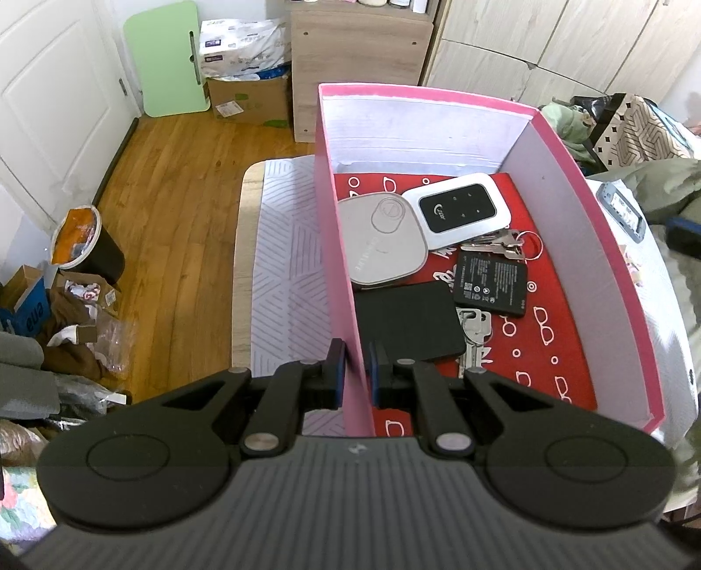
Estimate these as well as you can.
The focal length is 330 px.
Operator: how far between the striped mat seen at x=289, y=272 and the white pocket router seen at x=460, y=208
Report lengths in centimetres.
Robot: 16.0
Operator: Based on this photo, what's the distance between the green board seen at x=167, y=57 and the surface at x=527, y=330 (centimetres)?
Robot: 162.9
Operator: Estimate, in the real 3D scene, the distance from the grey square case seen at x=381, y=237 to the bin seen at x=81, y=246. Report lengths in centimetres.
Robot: 101.7
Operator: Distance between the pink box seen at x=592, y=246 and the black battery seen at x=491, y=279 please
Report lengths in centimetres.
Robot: 9.4
